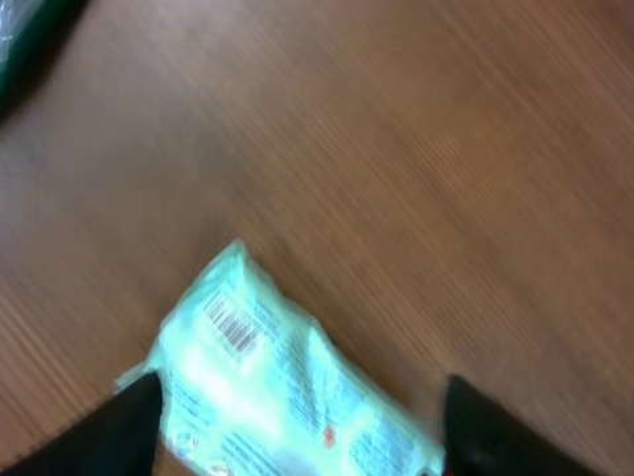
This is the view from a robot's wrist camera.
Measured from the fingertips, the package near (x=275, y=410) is 3.2 inches away.
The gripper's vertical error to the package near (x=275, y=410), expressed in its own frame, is 2.4 inches down.
